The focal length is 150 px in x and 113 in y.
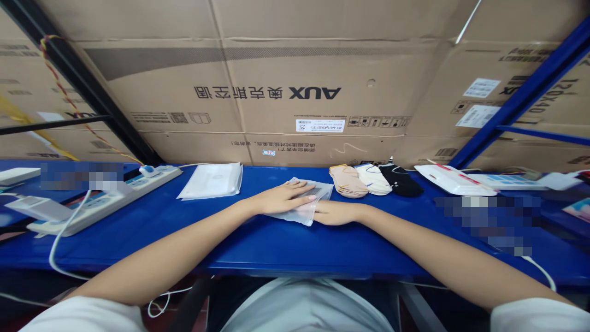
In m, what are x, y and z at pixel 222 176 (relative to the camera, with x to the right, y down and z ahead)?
(-0.253, 0.043, 0.485)

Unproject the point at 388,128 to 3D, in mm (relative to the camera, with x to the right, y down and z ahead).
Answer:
(269, -151, 450)

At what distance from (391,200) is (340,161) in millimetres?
230

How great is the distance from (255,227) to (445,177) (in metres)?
0.581

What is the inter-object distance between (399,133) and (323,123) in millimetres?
246

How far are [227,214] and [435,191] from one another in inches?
21.48

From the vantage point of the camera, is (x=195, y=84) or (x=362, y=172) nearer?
(x=195, y=84)

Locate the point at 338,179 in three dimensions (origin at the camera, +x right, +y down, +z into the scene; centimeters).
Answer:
(11.8, 5.5, 45.6)

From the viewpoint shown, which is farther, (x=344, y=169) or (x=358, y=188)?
(x=344, y=169)

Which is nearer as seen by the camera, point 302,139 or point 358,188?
point 358,188

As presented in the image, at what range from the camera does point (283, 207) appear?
1.007 feet

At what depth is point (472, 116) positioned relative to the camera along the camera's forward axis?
43.9cm

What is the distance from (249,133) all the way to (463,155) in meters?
0.754

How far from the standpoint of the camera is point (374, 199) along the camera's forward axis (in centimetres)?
43.6

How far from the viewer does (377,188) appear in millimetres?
421

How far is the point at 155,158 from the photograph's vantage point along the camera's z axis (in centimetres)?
58.3

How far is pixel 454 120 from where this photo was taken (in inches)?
17.64

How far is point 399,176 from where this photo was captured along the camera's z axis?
49.6cm

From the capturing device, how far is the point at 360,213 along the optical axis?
27.9cm

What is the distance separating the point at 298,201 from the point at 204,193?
28.7cm

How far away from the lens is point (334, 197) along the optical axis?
41.5 cm
